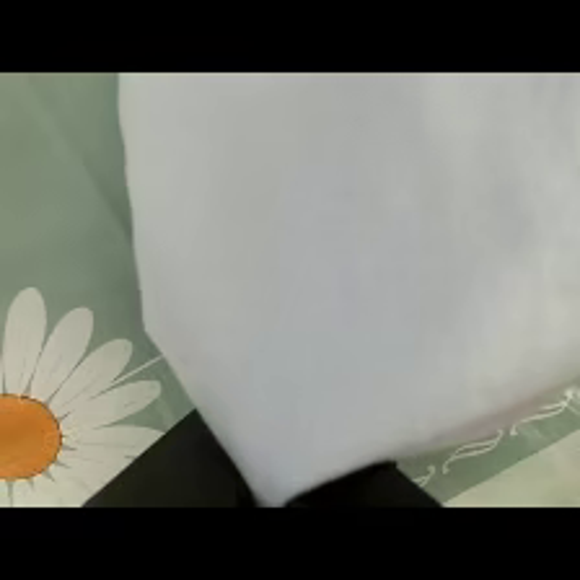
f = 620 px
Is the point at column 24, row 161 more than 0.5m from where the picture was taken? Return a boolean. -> false
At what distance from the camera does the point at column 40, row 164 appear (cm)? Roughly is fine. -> 21cm or so.
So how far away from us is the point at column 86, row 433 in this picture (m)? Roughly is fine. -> 0.25m.
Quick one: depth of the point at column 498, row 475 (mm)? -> About 290mm from the camera.
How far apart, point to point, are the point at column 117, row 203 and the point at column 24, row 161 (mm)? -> Around 33mm.
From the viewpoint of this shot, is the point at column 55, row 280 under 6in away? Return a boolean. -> false
